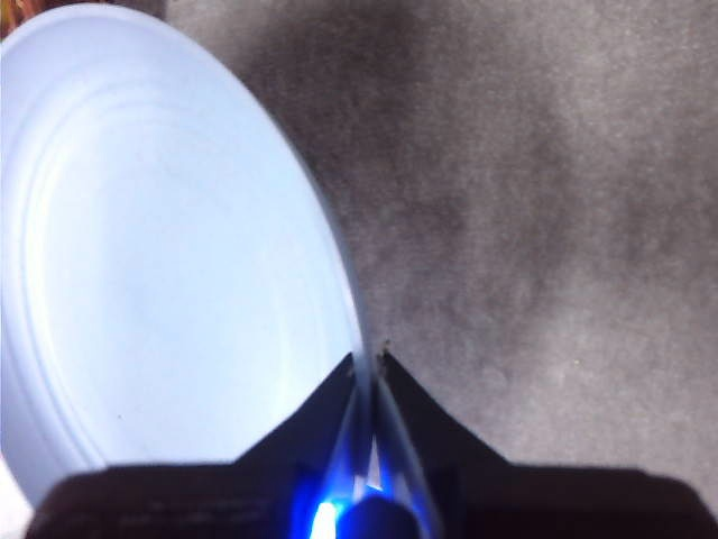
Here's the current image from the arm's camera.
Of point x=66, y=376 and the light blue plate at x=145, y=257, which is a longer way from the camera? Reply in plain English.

Between point x=66, y=376 and the light blue plate at x=145, y=257, the greater distance from the camera belongs to point x=66, y=376.

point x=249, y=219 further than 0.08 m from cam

yes

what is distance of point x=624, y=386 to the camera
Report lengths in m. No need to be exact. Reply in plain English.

Looking through the camera, point x=624, y=386 is about 0.17 m away.

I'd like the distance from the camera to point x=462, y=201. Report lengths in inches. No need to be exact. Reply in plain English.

The camera is separated from point x=462, y=201 by 8 in.

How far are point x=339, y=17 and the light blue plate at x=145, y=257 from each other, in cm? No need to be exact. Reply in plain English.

The Euclidean distance from point x=339, y=17 to the light blue plate at x=145, y=257 measures 13 cm.

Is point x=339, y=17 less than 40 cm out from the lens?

yes

